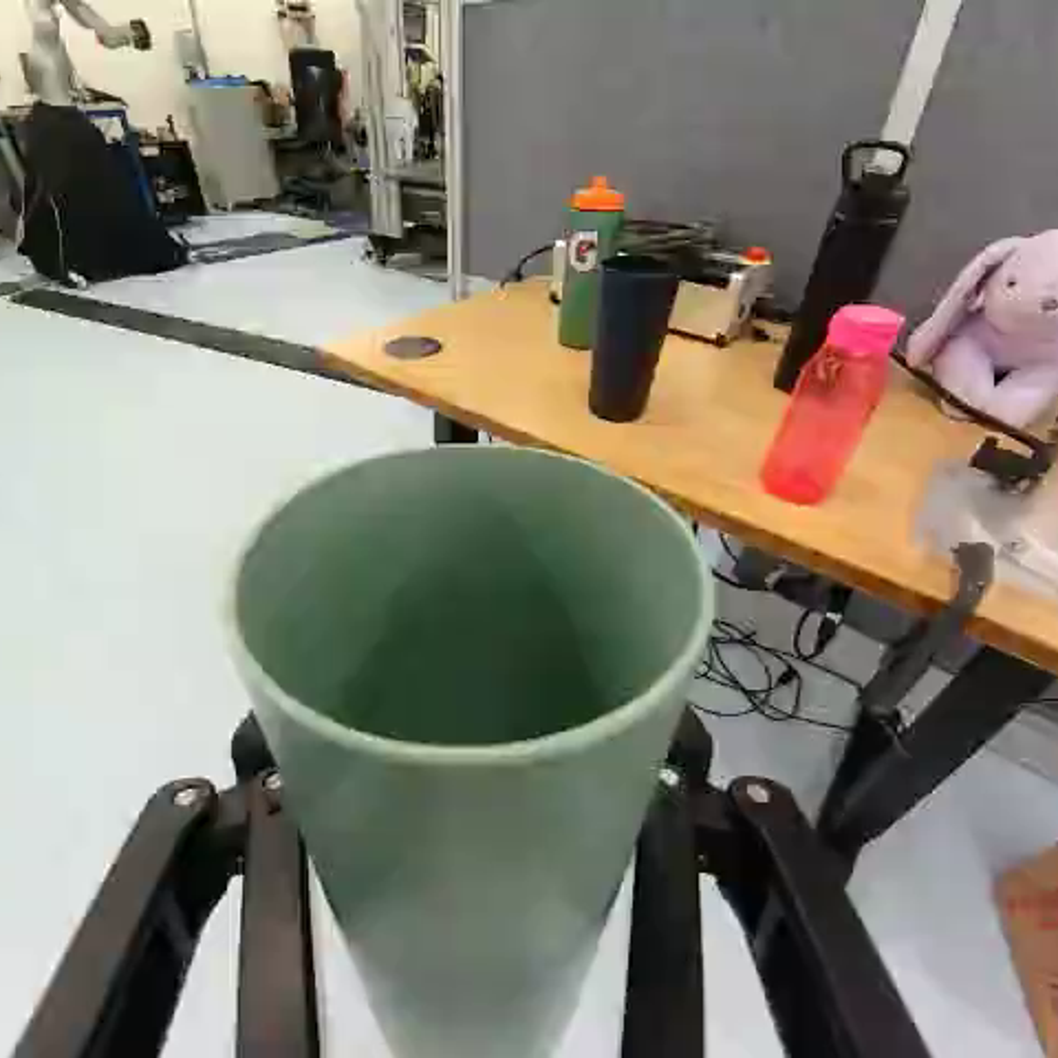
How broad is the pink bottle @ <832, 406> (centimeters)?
7 cm wide.
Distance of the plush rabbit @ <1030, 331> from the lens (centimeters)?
Maybe 56 cm.
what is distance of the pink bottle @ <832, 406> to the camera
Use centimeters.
I'd say 44 cm.
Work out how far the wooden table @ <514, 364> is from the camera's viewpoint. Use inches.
Its depth is about 30 in.
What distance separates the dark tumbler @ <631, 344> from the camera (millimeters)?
It's roughly 558 mm from the lens.
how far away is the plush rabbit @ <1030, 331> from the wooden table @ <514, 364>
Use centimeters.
59 cm or so.
